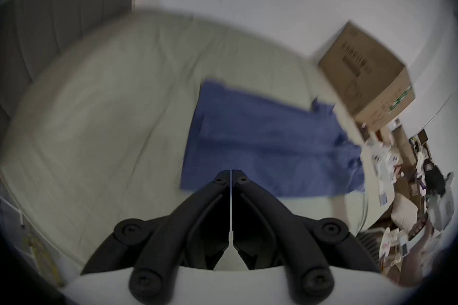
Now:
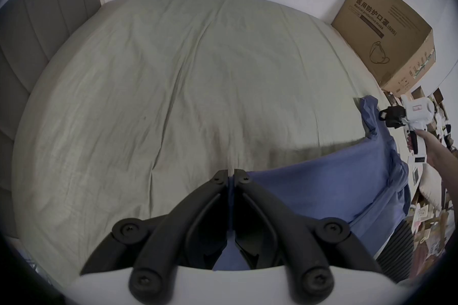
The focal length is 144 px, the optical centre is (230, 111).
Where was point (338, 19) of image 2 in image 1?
[324, 59]
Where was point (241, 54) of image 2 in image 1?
[230, 72]
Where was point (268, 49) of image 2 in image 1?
[250, 73]
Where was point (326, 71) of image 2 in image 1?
[294, 95]
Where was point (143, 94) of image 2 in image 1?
[161, 80]
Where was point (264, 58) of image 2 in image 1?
[245, 78]
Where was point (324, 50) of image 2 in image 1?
[298, 82]
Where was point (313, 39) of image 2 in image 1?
[291, 72]
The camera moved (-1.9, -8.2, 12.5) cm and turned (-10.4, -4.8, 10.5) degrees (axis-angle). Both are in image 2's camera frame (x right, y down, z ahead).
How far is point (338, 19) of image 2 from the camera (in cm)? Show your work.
In image 1: (324, 59)
Lens distortion: too large to triangulate
Depth by eye ≈ 69.3 cm
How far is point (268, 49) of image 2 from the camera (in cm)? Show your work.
In image 1: (250, 73)
Lens distortion: too large to triangulate
Depth by eye ≈ 33.7 cm
